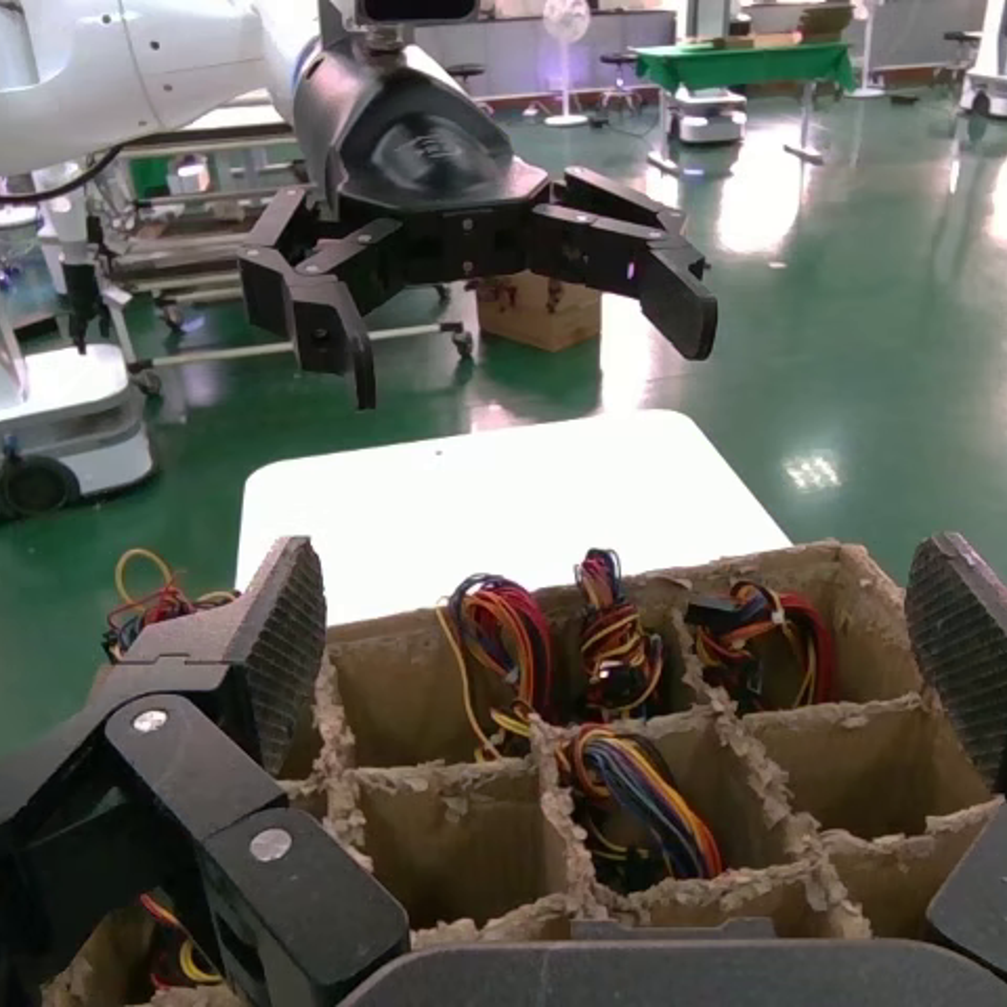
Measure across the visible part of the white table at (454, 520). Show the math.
True size ≈ 57.8 cm
Edge pixels: (239, 552), (741, 479)
Size in pixels = √((741 - 239)² + (552 - 479)²) = 507 px
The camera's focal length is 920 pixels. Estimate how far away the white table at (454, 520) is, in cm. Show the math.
Depth = focal length × true size / size in pixels = 920 × 57.8 / 507 = 104.9 cm
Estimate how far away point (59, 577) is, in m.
2.19
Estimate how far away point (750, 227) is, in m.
4.10
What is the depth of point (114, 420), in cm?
242.8
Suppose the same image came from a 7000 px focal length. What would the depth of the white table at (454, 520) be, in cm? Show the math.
Depth = focal length × true size / size in pixels = 7000 × 57.8 / 507 = 798.0 cm
